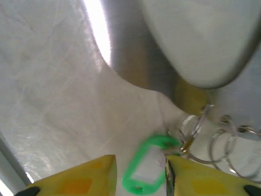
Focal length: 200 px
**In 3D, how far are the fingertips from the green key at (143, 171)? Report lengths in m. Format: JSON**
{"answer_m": 0.022}

